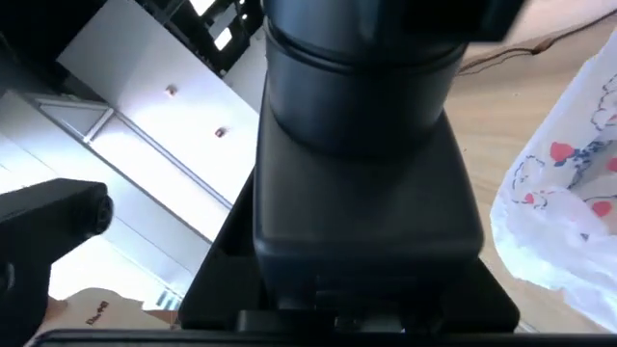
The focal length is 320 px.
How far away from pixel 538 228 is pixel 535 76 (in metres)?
0.47

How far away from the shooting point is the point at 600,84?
315 millimetres

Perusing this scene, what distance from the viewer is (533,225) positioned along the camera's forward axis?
240 millimetres

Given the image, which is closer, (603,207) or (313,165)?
(313,165)

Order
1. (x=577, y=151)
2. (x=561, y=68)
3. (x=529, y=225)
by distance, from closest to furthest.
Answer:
(x=529, y=225) < (x=577, y=151) < (x=561, y=68)

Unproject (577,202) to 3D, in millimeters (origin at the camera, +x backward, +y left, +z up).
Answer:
(-283, -250, -28)

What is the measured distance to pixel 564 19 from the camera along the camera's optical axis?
59.3 cm

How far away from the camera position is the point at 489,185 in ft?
1.50

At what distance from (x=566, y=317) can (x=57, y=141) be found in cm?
330.8

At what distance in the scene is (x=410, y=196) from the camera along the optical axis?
2.49 inches

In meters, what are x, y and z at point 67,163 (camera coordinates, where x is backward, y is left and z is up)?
(-2.653, 2.040, 0.080)

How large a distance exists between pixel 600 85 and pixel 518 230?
0.664ft

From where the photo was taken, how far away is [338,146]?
0.07 meters

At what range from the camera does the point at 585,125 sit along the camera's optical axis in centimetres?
31.8

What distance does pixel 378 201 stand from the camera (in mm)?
63

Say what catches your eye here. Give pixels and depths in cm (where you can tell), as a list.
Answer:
- black bottle (357,193): 6.4 cm
- bag (570,212)

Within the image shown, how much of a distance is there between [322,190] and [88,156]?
3.25m

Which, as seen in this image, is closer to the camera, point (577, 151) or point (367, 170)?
point (367, 170)
